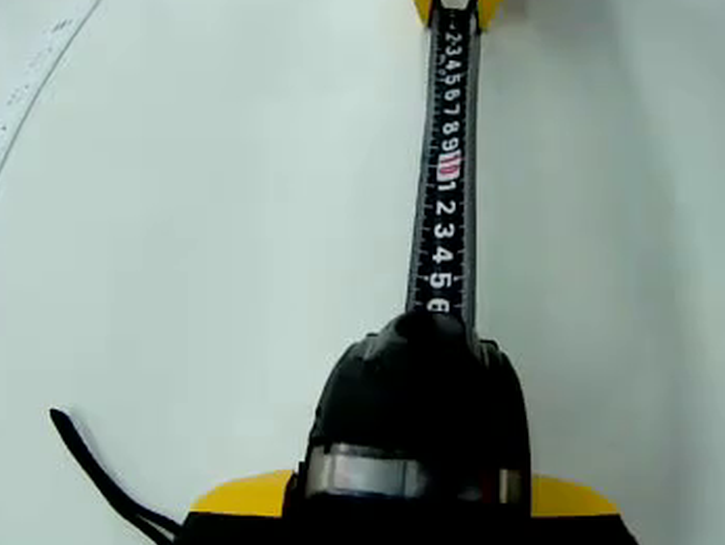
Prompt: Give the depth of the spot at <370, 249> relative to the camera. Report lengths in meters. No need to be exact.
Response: 0.17m

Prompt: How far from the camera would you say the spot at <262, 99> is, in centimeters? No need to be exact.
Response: 21cm

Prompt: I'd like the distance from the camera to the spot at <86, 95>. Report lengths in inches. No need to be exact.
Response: 9in

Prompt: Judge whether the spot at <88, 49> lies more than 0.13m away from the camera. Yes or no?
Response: yes

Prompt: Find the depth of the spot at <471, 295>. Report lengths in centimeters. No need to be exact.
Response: 15cm

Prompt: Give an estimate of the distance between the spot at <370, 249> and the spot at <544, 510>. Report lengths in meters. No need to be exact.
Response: 0.11m

